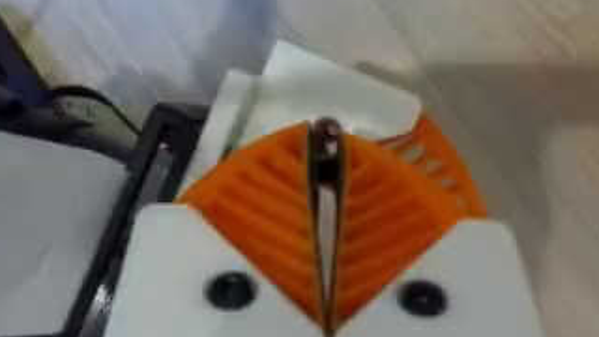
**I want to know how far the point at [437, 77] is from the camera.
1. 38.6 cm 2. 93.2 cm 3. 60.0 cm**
1

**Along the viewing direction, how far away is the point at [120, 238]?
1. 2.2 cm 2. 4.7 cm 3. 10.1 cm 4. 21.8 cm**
4

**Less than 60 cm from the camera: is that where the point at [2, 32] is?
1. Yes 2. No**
1

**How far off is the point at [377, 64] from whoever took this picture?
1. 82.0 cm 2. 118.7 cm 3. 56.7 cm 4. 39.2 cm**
4

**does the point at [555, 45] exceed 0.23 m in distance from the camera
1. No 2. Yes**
2

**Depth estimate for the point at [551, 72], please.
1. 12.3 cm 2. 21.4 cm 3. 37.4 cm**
3

